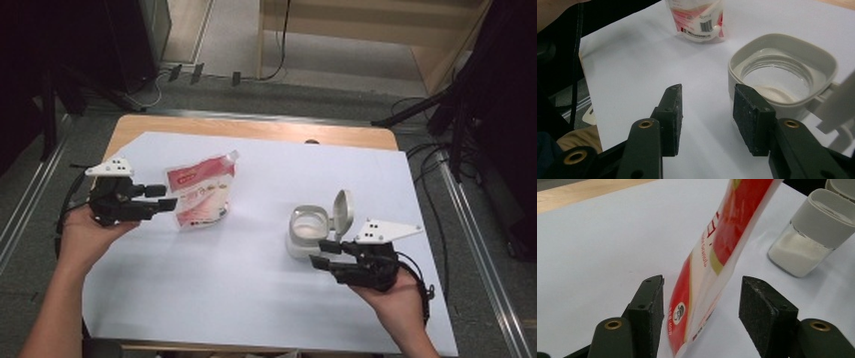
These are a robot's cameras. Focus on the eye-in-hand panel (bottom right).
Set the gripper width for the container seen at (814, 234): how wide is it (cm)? around 6.9 centimetres
